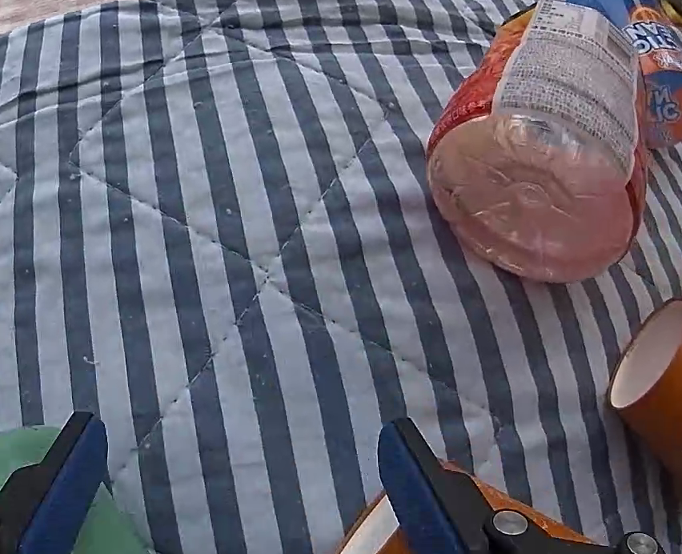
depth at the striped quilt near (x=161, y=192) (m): 0.188
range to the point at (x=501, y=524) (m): 0.073
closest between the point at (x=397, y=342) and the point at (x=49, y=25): point at (x=397, y=342)
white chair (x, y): not in the image
